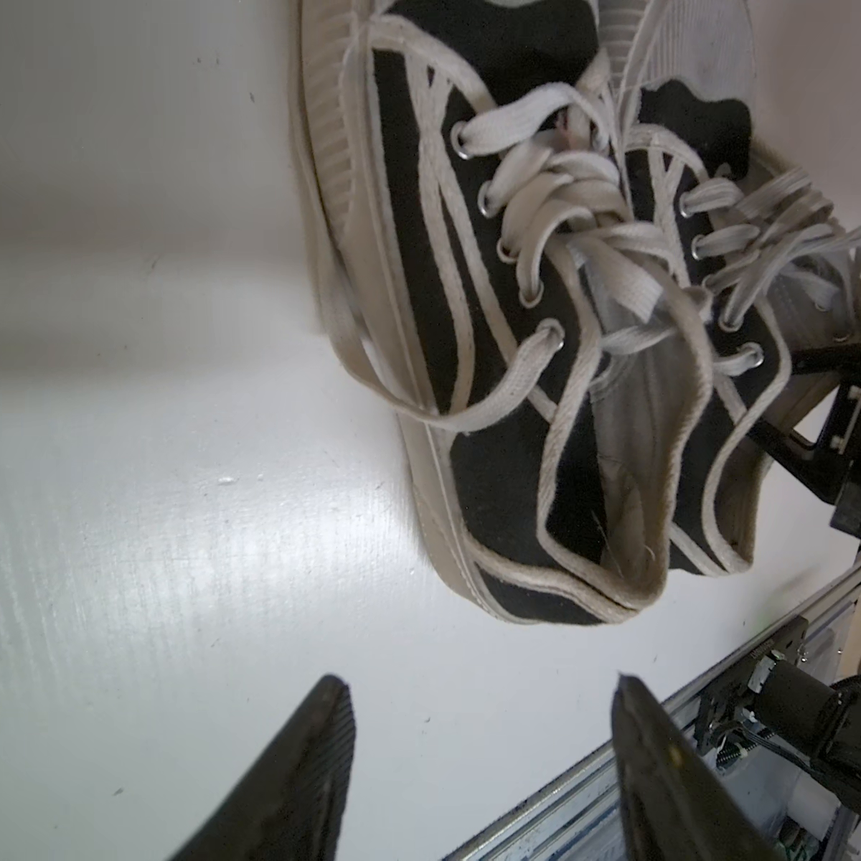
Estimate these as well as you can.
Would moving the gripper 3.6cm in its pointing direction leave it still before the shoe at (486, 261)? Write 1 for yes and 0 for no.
1
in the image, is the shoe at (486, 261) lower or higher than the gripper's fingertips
higher
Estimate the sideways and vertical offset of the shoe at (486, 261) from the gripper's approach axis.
right by 0.1cm; up by 6.7cm
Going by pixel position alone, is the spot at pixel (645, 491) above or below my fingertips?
above
